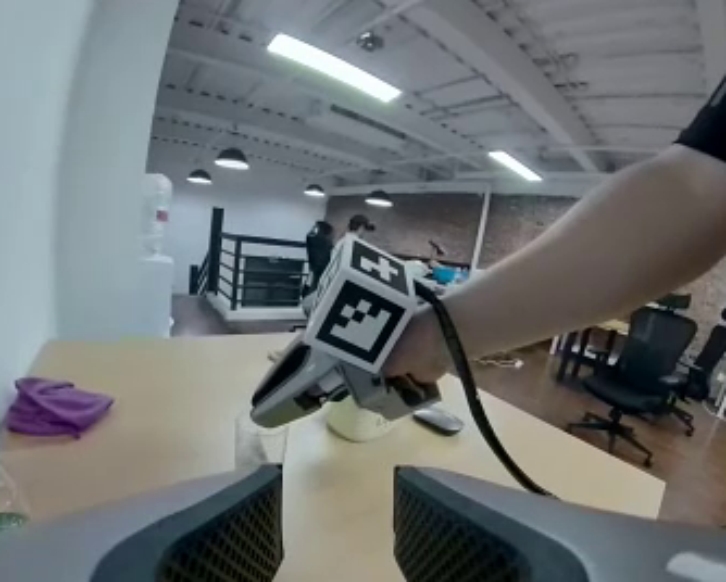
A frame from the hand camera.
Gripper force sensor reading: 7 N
camera to point (x=501, y=127) distance pls
(in m) About 4.00m.
Checking: how far is point (x=257, y=302) from my camera right now in m? About 3.66m.
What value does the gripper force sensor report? The gripper force sensor reports 7 N.
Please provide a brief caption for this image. Hand-held gripper above an office table
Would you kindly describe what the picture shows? An arm extends over a light wooden table holding a grey gripper fitted with a black-and-white marker cube, with a purple cloth on the table and an office with black chairs and hanging lamps in the background.
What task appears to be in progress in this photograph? A person appears to be using a hand-held gripper to handle a clear container on a table.
How far does the cup @ (x=261, y=446) lie from the point of view of this shot in m? About 0.30m.
